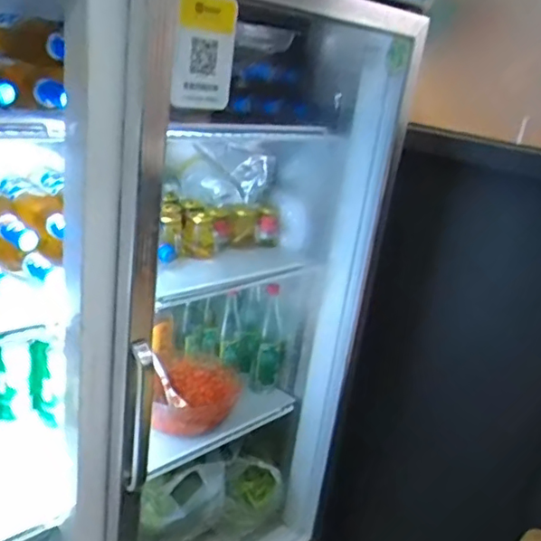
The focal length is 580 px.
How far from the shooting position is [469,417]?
4.566 ft

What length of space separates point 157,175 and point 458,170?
26.49 inches

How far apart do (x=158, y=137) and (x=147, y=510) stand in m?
0.757

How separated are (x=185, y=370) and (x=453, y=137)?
71.7cm

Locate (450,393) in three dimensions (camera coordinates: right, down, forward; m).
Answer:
(0.438, 0.297, 1.397)

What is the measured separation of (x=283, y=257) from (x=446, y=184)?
364 mm

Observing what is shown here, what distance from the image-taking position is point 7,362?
1.054 metres

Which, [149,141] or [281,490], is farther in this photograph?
[281,490]

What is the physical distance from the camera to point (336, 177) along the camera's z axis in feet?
3.565

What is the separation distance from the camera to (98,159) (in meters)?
0.689

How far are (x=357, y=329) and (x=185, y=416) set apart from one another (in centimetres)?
39.5

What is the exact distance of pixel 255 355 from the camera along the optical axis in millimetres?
1282

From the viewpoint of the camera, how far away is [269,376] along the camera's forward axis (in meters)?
1.292

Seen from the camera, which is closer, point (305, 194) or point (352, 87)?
point (352, 87)

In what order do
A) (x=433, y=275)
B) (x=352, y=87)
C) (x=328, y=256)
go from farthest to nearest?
(x=433, y=275), (x=328, y=256), (x=352, y=87)

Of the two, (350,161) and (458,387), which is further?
(458,387)

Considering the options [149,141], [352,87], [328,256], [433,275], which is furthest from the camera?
[433,275]

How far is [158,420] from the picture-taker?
1.078 metres

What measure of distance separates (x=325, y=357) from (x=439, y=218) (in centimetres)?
38.5

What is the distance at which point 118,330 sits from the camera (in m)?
0.770

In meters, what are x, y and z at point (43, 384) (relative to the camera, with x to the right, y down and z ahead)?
(-0.425, 0.214, 1.080)

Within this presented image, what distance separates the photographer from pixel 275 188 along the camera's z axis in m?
1.250

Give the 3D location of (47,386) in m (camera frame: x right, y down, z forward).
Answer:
(-0.416, 0.217, 1.076)
